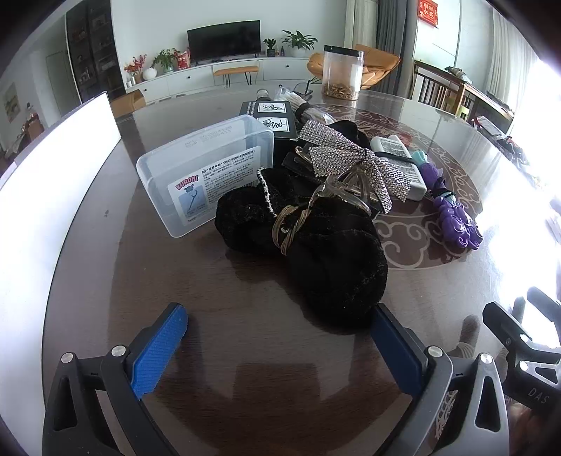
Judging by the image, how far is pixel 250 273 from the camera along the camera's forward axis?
5.17 inches

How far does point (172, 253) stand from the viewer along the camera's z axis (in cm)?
14.0

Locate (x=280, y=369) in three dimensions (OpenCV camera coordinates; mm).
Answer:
(3, 65, 98)

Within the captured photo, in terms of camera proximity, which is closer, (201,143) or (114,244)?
(201,143)

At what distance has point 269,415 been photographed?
0.082 m

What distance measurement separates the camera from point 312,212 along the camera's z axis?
4.26 inches

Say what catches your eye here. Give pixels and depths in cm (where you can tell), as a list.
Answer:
- purple toy wand (455, 217): 13.1 cm
- white tube (397, 161): 18.2 cm
- rhinestone bow clip (350, 160): 11.9 cm
- clear plastic box (205, 171)
- dark glossy counter (246, 350): 10.3 cm
- black velvet scrunchie (304, 245): 10.4 cm

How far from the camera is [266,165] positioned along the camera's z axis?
0.149 meters

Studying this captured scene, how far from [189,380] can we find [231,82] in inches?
112.11

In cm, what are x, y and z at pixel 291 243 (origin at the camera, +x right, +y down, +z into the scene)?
(0.8, 0.0, 10.8)

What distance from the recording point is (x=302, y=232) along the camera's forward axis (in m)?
0.105

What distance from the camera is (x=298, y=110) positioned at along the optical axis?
23.7 cm

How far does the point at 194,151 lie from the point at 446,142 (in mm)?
430

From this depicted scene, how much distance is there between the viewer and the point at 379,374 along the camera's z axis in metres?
0.092

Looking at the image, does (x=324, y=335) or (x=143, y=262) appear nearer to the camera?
(x=324, y=335)

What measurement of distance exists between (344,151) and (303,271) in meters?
0.078

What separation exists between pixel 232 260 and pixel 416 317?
125 mm

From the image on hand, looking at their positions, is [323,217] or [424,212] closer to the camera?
[323,217]
